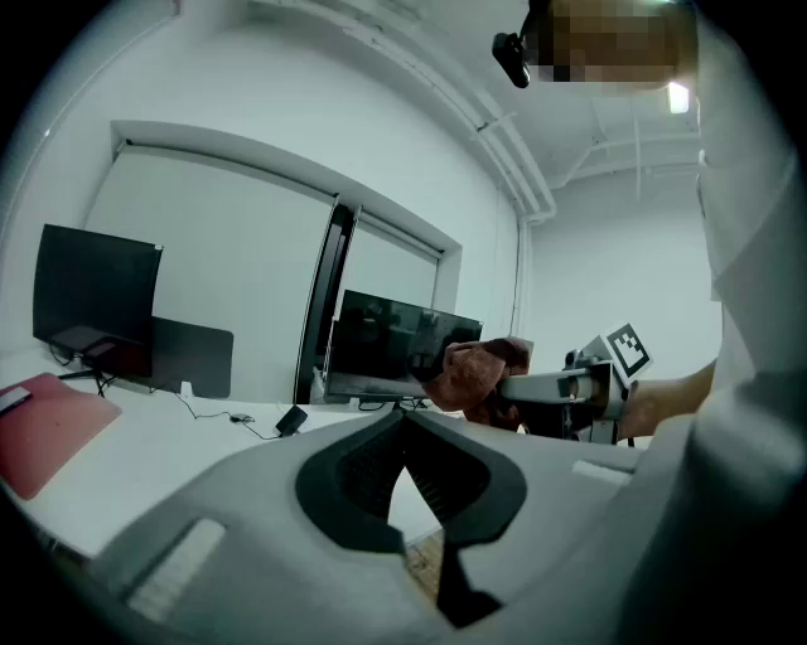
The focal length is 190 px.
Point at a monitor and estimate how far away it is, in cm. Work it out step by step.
Location: (387, 345)
Opposite edges: (391, 400), (413, 306)
Span in pixels = √((413 - 391)² + (400 - 306)²) = 97 px
Physical span ≈ 37.0 cm
Distance from the camera = focal length · physical span / span in pixels = 190 · 37.0 / 97 = 72.5 cm
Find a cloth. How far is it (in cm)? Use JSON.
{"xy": [474, 368], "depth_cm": 18.6}
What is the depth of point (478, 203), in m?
1.456
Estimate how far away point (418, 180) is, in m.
1.018
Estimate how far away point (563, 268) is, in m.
1.769
